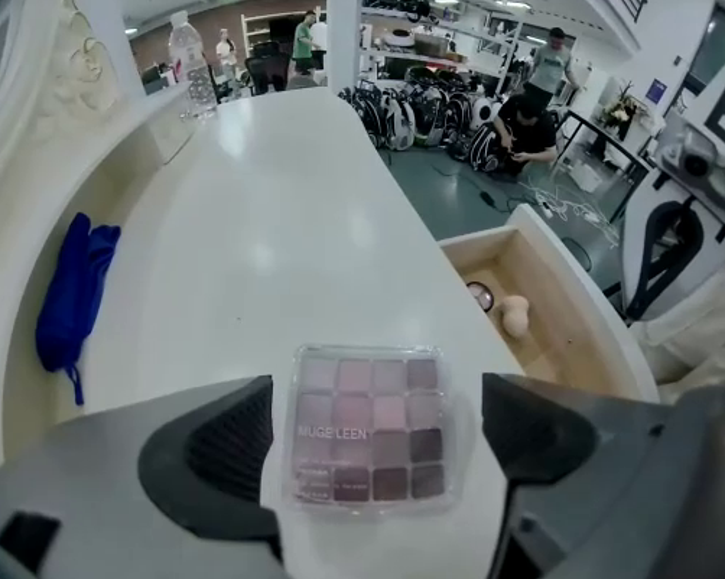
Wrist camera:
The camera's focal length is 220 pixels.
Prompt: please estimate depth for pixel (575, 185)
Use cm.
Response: 169.6

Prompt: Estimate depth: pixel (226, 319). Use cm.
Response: 13.7

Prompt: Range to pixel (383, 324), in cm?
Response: 13.8

